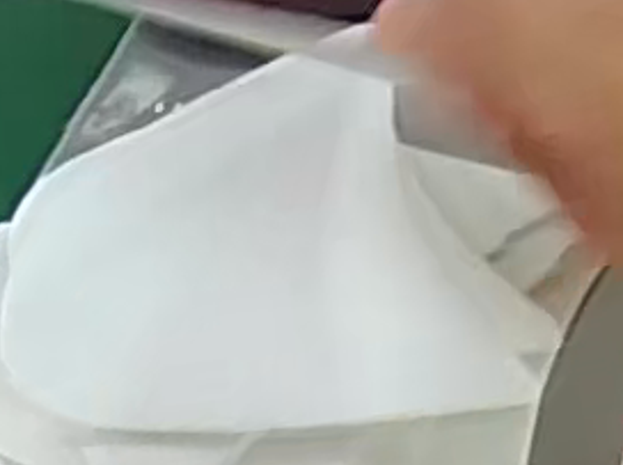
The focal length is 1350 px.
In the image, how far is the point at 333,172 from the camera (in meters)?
0.468

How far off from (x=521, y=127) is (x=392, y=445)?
14.5cm

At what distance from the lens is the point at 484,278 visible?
434 mm

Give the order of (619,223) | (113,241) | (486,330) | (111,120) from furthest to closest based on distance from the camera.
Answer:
1. (111,120)
2. (113,241)
3. (486,330)
4. (619,223)

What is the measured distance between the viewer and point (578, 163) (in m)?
0.300

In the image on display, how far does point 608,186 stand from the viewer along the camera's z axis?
11.74 inches

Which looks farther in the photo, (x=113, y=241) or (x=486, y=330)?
(x=113, y=241)

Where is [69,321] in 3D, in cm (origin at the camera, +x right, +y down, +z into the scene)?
(-7.9, 2.9, 44.3)

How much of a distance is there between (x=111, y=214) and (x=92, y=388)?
0.070 meters

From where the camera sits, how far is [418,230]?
451 millimetres

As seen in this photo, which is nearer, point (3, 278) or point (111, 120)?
point (3, 278)

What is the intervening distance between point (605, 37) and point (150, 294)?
0.680ft

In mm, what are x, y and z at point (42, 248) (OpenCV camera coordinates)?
(-93, 5, 469)

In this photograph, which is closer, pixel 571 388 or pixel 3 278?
pixel 571 388

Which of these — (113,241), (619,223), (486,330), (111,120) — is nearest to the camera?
(619,223)

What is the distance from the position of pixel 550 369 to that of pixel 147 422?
5.06 inches

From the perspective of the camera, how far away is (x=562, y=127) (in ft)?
0.975

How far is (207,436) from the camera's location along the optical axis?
41.5 centimetres

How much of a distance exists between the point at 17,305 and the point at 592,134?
0.231 metres

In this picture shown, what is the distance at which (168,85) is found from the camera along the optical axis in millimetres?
556

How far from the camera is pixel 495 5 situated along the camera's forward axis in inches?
11.67

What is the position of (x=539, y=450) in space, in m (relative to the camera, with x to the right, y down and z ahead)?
(0.070, 0.067, 0.414)

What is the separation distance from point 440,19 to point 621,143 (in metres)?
0.051
